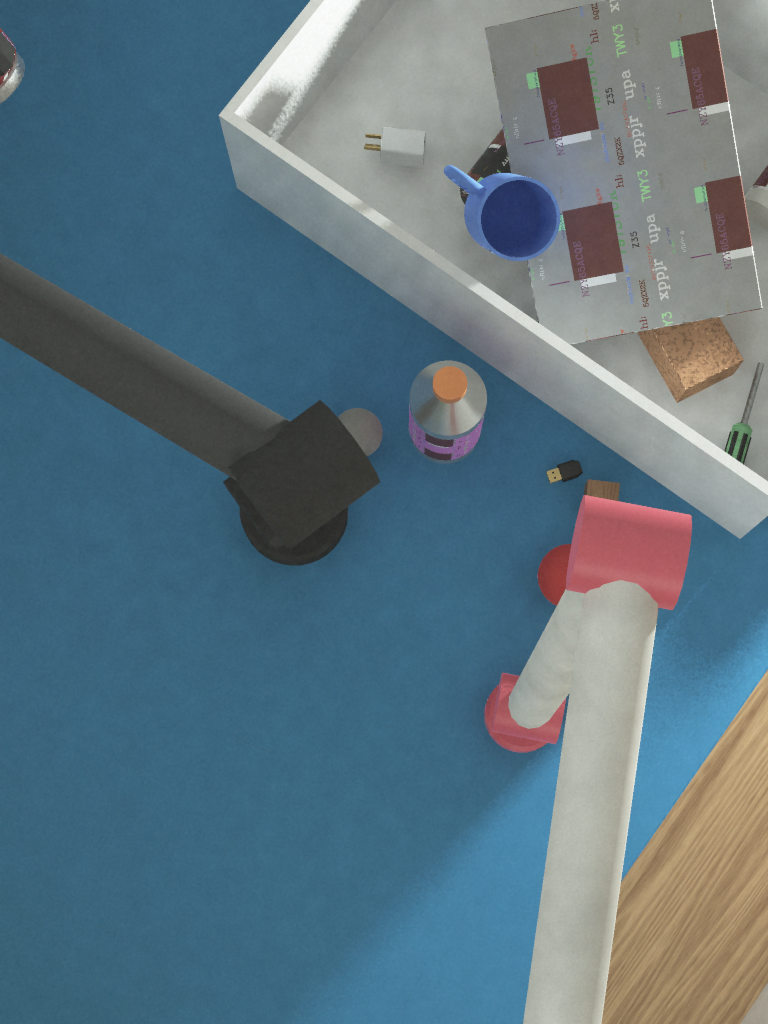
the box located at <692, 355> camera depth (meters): 1.54
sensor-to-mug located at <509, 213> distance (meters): 1.48
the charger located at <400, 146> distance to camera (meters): 1.60
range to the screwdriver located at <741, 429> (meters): 1.56
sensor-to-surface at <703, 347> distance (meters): 1.54
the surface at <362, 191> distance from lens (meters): 1.63
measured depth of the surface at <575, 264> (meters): 1.49
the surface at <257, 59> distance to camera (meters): 1.66
